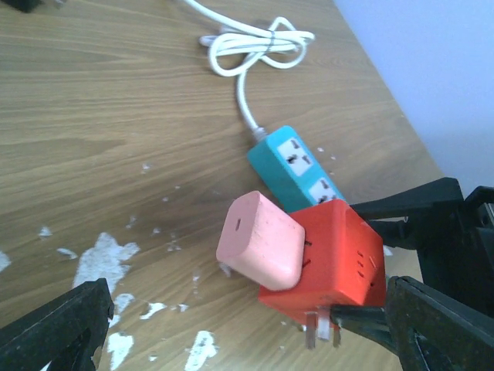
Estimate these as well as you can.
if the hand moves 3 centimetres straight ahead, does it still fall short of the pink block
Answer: yes
